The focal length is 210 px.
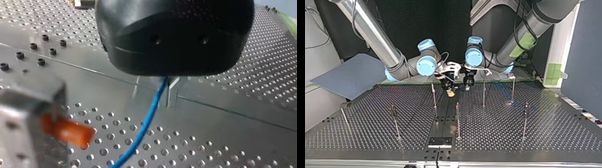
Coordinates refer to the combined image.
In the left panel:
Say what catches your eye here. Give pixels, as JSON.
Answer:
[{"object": "cable", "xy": [147, 122]}, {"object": "black housing", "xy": [175, 34]}]

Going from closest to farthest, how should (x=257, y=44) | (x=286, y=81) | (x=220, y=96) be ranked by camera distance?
1. (x=220, y=96)
2. (x=286, y=81)
3. (x=257, y=44)

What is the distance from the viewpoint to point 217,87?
1.125ft

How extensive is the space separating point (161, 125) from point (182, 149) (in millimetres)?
37

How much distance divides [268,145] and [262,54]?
0.284m

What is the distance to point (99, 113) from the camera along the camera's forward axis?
0.812 feet

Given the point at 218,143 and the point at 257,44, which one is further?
the point at 257,44

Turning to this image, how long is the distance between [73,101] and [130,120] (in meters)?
0.071

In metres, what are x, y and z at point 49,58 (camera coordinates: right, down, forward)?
(-0.144, -0.043, 0.307)

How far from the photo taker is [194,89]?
325 millimetres

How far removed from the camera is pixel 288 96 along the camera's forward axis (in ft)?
1.216

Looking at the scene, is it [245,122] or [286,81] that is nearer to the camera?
[245,122]

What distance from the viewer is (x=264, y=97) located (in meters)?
0.351

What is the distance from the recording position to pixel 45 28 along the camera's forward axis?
14.34 inches

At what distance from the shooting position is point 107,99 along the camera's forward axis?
0.879ft

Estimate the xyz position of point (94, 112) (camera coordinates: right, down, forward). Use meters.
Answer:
(-0.064, 0.027, 0.247)

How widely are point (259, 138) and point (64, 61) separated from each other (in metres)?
0.284

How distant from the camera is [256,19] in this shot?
27.30 inches
